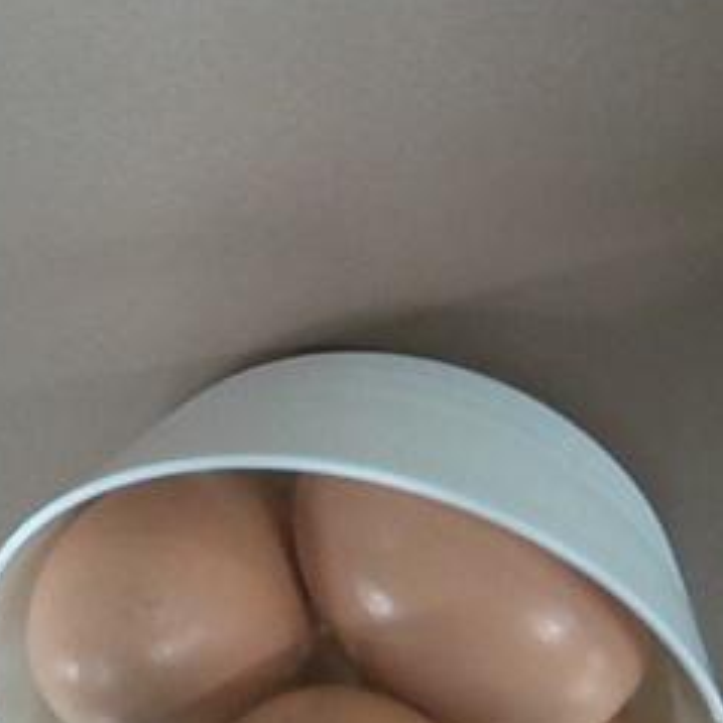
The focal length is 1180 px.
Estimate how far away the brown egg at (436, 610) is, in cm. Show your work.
True size ≈ 5.2 cm
Endpoints: (295, 540), (623, 704)
Size in the image = √((623 - 295)² + (704 - 540)²) = 367 px
Depth = focal length · true size / size in the image = 1180 · 5.2 / 367 = 16.7 cm
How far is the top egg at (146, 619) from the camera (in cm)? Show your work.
True size ≈ 4.0 cm
Endpoints: (30, 645), (298, 586)
Size in the image = √((298 - 30)² + (645 - 586)²) = 274 px
Depth = focal length · true size / size in the image = 1180 · 4.0 / 274 = 17.2 cm
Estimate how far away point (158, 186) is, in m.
0.178
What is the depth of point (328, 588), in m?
0.170
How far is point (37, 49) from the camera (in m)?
0.170
